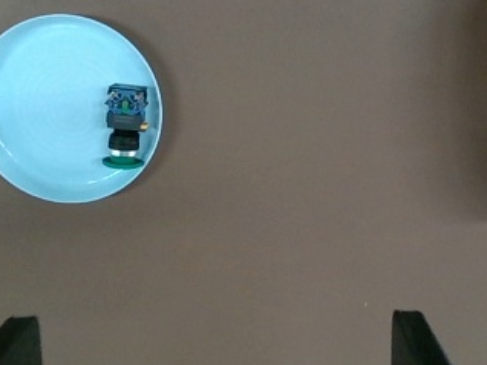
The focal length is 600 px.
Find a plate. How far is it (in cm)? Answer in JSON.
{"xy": [43, 77], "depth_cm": 57.8}
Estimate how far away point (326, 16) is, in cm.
57.2
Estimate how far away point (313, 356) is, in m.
0.640
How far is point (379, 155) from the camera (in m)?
0.598
